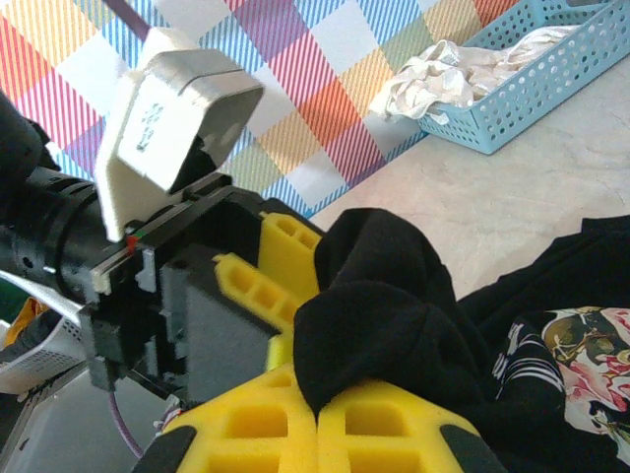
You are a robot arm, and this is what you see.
The distance between the lens and point x=445, y=440 is 5.8 centimetres.
Relative to the camera, point x=207, y=277 sits at a depth of 13.7 centimetres.
Of point x=613, y=65 and point x=388, y=24, the one nearer the lens is point x=613, y=65.
A string stretched from point x=207, y=277 to point x=169, y=59 would measure 7.2 centimetres.
The camera's distance to point x=169, y=59 comes out to 12.0 centimetres.
Of point x=291, y=236 and point x=587, y=203, the shallower in depth is point x=291, y=236.
The distance from point x=445, y=440 to point x=291, y=236 is 12.8 centimetres.
